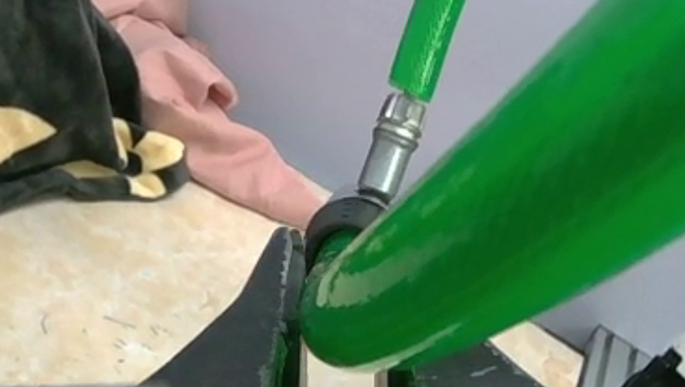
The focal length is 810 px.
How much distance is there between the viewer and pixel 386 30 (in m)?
0.925

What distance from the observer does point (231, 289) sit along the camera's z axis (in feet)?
2.258

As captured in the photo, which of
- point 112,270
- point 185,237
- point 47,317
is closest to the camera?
point 47,317

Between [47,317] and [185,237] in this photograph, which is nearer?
[47,317]

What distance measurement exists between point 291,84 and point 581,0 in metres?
0.359

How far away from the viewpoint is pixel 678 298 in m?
0.881

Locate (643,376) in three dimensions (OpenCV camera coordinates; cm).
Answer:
(21.3, 13.0, 57.7)

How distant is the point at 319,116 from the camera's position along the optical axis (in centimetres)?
99.1

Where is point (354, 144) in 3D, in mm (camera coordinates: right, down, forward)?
(14, -61, 982)

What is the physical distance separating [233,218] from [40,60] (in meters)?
0.248

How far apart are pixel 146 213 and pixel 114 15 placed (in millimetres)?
250

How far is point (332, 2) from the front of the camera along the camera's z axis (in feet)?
3.089

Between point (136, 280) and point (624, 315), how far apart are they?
1.818 ft

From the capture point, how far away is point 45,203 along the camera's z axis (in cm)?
67.1

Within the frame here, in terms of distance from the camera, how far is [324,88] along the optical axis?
3.204 feet

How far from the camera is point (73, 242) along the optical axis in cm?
64.7

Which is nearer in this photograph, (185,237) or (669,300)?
(185,237)

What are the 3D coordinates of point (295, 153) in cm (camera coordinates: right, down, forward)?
(-6.0, -5.1, 101.7)

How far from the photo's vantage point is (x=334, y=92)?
973 mm

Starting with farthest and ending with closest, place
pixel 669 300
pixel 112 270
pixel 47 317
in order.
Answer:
pixel 669 300 > pixel 112 270 > pixel 47 317

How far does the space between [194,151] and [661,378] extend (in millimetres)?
474

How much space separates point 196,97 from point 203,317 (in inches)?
9.99
